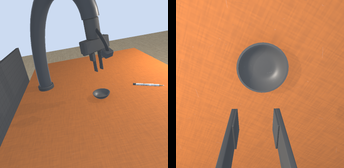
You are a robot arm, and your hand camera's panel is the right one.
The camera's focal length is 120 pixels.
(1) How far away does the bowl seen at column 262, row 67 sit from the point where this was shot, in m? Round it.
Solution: 0.21
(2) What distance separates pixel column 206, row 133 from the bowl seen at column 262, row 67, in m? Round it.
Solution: 0.20
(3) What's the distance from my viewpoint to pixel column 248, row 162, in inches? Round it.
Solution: 13
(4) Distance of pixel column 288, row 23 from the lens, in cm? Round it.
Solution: 19
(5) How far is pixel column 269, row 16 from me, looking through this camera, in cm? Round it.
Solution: 18
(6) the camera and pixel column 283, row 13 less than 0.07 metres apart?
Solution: no
